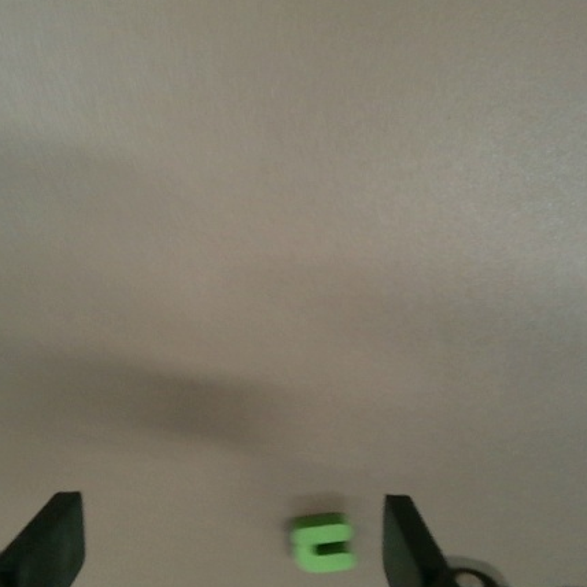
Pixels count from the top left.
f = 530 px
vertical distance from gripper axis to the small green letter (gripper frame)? down: 34 mm
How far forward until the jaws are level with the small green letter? 56 mm
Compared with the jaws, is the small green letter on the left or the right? right
